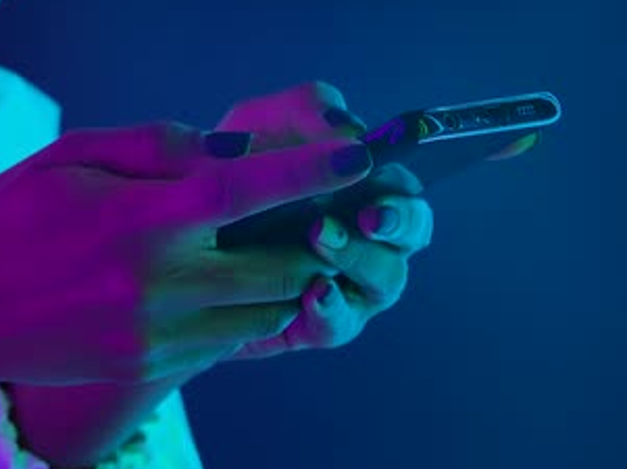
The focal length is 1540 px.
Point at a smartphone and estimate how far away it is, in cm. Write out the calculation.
Position in the image: (417, 155)
Edge pixels: (217, 242), (555, 96)
Span in pixels = sqrt((555 - 217)^2 + (242 - 96)^2) = 368 px
Physical span ≈ 13.0 cm
Depth = focal length * physical span / span in pixels = 1540 * 13.0 / 368 = 54.4 cm
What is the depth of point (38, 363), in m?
0.532
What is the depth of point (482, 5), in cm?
81.5
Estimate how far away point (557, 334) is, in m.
0.805
